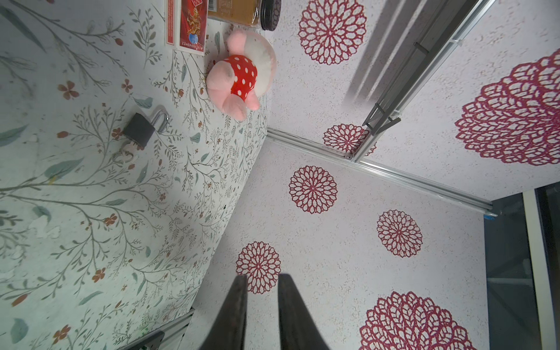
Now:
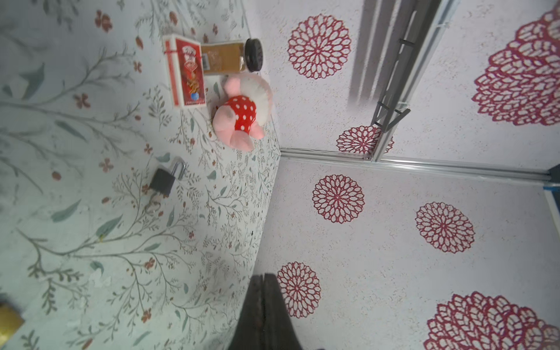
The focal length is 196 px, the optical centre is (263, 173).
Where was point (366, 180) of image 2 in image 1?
[342, 177]
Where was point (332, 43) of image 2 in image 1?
[347, 28]
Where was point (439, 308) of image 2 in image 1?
[379, 301]
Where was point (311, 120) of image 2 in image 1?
[304, 106]
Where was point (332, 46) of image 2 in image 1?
[345, 32]
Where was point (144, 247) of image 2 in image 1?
[106, 200]
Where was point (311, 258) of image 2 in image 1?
[277, 241]
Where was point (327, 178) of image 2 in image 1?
[307, 167]
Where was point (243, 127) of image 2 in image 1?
[240, 92]
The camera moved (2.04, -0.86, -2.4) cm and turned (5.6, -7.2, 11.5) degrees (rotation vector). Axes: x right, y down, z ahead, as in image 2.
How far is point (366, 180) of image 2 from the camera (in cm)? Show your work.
Match in image 1: (342, 177)
Lens distortion: small
Corrected for the turn = (342, 177) rotated by (-5.6, 7.2, -11.5) degrees = (374, 177)
Disparity in x = 374 − 366 = 8 px, too small to triangulate
Depth ≈ 83.8 cm
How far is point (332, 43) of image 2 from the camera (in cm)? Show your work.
Match in image 1: (347, 28)
Lens distortion: small, but non-square pixels can throw off triangulation
Depth ≈ 52.3 cm
